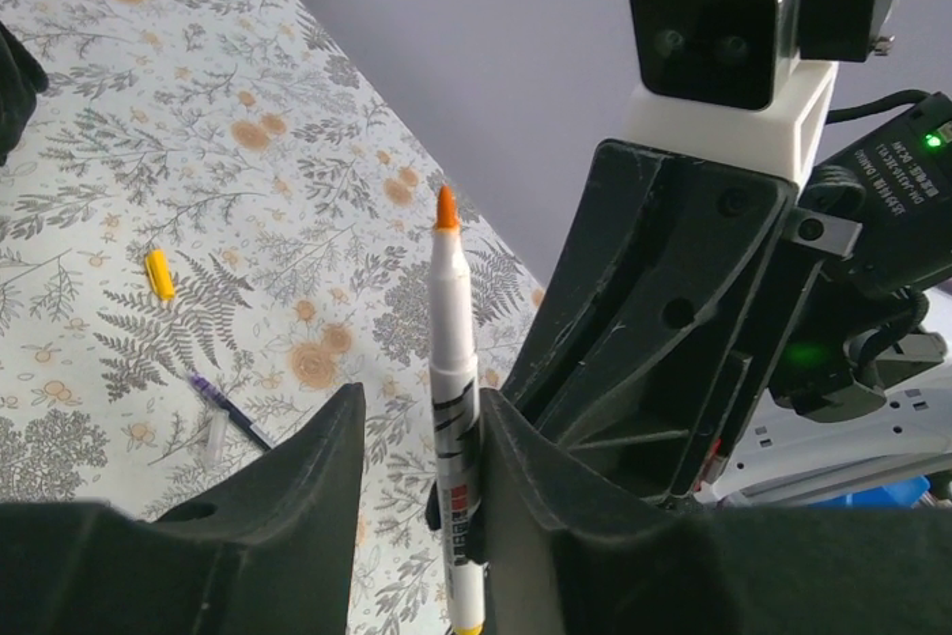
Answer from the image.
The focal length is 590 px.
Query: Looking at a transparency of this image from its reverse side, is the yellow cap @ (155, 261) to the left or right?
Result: right
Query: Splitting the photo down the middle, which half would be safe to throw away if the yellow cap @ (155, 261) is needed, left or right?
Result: right
